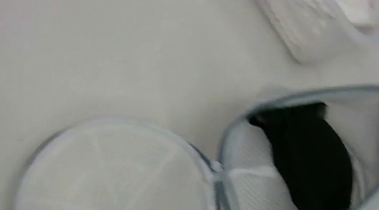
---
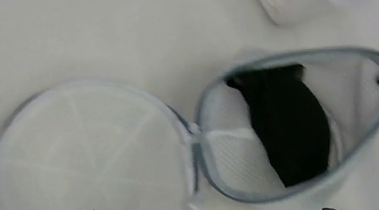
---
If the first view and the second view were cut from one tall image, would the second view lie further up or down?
down
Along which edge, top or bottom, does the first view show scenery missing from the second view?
top
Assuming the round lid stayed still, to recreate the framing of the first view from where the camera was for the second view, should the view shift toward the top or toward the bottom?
toward the top
